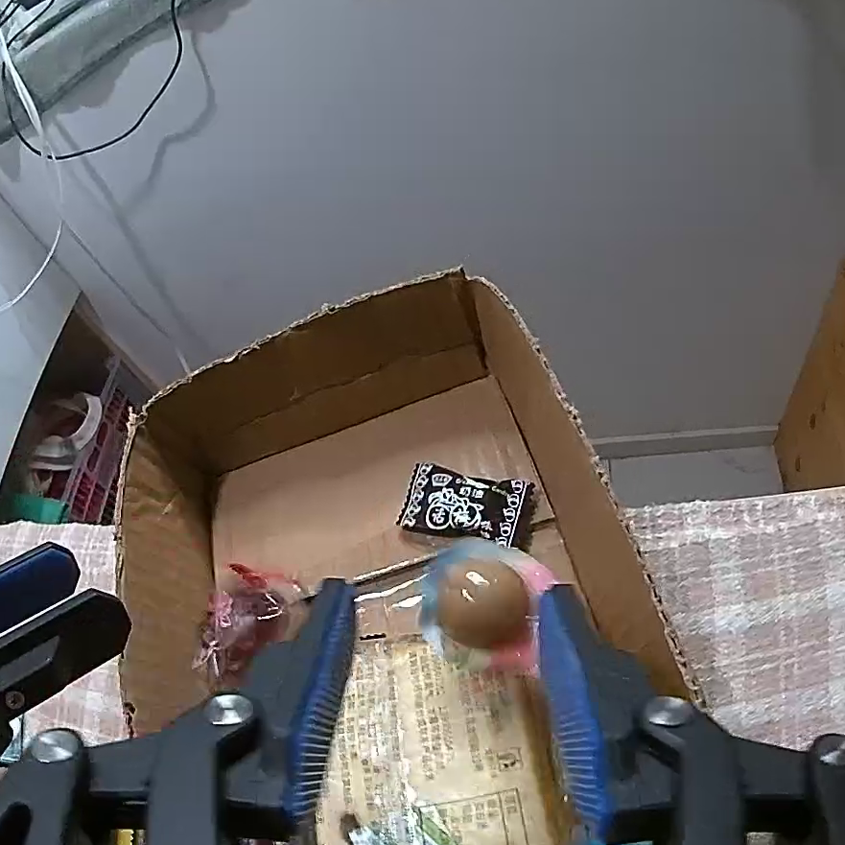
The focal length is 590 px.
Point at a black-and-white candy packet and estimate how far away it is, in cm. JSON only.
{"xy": [465, 504], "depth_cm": 23.0}
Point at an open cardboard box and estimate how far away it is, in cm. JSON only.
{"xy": [170, 514], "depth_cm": 24.1}
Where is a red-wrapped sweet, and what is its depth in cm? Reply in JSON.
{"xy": [240, 621], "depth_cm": 20.1}
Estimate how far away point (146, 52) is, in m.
0.401
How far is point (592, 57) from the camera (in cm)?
41.1
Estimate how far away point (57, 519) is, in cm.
61.5
